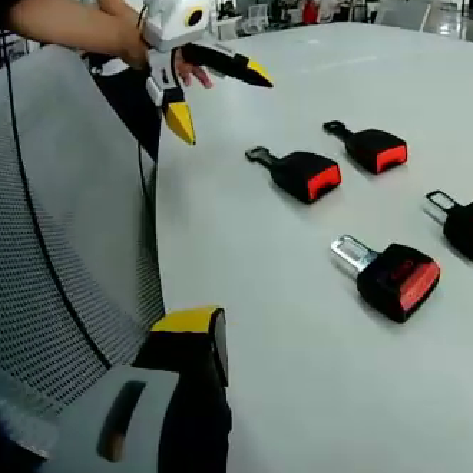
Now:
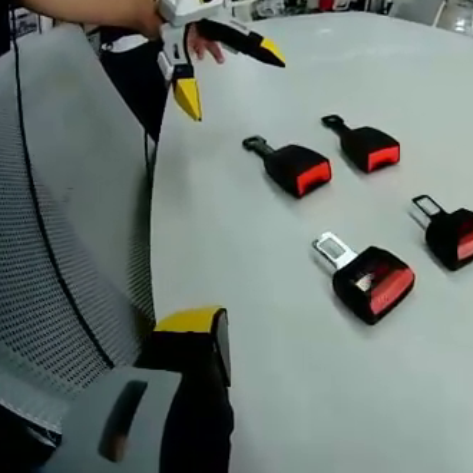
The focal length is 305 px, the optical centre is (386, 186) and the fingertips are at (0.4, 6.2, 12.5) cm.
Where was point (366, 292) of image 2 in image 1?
[394, 289]
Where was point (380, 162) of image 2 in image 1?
[388, 163]
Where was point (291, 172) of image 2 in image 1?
[300, 179]
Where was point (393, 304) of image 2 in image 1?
[422, 299]
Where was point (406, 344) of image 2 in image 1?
[434, 339]
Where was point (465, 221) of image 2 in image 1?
out of view
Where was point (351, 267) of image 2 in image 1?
[375, 266]
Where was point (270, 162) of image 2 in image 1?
[276, 171]
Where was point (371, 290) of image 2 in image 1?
[399, 287]
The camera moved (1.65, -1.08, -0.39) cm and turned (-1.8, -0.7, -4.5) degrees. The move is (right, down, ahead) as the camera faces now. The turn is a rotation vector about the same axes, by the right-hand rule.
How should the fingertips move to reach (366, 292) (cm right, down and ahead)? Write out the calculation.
In image 1: (394, 289)
Lens distortion: small
With the camera's turn undone = (394, 289) rotated by (1.8, 0.7, 4.5) degrees = (390, 279)
Shift in x = 390 - 366 = 24 px
Pixels from centre = 390 - 386 = 4 px
Depth = (focal length · move right - pixels from centre · move ahead) / shift = (305 · 1.65 - 4 · (-0.39)) / 24 = (503.25 - (-1.56)) / 24 = 504.81 / 24 = 21.0 cm
Right of the camera ≈ -1.4 cm
Down from the camera ≈ 7.6 cm
From the fingertips = (right, down, depth) - fingertips = (-1.4, 7.6, 21.0) - (0.4, 6.2, 12.5) = (-1.8, 1.4, 8.5) cm
Between the fingers? no
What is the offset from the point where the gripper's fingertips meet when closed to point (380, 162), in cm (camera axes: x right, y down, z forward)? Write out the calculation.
In image 1: (388, 163)
Lens distortion: small
With the camera's turn undone = (388, 163) rotated by (1.8, 0.7, 4.5) degrees = (394, 154)
Shift in x = 394 - 380 = 14 px
Pixels from centre = 394 - 386 = 8 px
Depth = (focal length · move right - pixels from centre · move ahead) / shift = (305 · 1.65 - 8 · (-0.39)) / 14 = (503.25 - (-3.12)) / 14 = 506.37 / 14 = 36.2 cm
Right of the camera = (x - centre x) · depth / focal length = (380 - 386) · 36.2 / 305 = -0.7 cm
Down from the camera = (y - centre y) · depth / focal length = (162 - 186) · 36.2 / 305 = -2.8 cm
From the fingertips = (right, down, depth) - fingertips = (-0.7, -2.8, 36.2) - (0.4, 6.2, 12.5) = (-1.1, -9.0, 23.7) cm
Between the fingers? no
